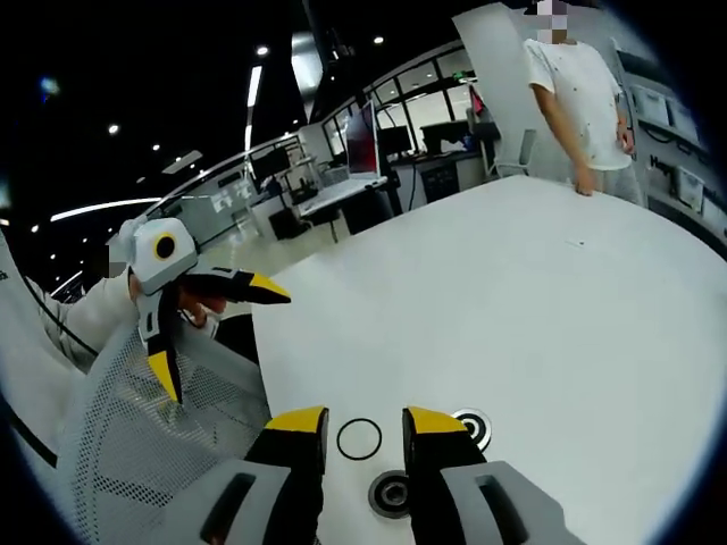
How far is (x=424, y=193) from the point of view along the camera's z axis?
74.34 inches

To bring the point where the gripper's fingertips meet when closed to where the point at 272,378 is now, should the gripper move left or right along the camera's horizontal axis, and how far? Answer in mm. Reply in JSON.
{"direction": "left", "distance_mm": 130}

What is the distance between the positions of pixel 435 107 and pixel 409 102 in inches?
21.04

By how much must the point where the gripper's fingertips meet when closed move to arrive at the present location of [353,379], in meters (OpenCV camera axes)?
(-0.018, 0.039, 0.129)

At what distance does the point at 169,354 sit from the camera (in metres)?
0.149

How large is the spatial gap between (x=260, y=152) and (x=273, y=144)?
280 millimetres

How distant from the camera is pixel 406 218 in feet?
2.057

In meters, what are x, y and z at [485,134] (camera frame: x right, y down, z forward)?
(1.092, -1.428, 1.680)

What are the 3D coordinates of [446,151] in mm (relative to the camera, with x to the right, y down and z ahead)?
(803, -1384, 2034)

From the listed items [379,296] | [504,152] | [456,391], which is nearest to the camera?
[456,391]

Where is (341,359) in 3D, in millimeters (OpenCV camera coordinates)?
(-31, 85, 284)

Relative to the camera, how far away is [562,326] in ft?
0.688

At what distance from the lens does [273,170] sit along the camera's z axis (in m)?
2.653

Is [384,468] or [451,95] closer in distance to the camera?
[384,468]

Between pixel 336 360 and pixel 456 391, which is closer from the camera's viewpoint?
pixel 456 391

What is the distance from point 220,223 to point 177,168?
145.4 centimetres

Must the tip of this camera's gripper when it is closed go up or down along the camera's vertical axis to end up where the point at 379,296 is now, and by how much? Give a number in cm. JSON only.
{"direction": "up", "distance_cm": 5.0}

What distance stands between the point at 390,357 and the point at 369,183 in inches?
20.15

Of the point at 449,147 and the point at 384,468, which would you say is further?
the point at 449,147

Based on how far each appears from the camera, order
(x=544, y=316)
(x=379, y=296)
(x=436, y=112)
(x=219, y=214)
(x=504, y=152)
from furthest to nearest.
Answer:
(x=219, y=214) → (x=436, y=112) → (x=504, y=152) → (x=379, y=296) → (x=544, y=316)

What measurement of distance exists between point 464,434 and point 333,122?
16.428 feet

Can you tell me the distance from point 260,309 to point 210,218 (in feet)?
14.920

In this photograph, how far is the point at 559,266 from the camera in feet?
0.943

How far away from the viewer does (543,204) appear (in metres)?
0.480

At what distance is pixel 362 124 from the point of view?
614mm

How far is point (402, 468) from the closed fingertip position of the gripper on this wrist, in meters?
0.097

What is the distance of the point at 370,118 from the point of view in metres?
0.554
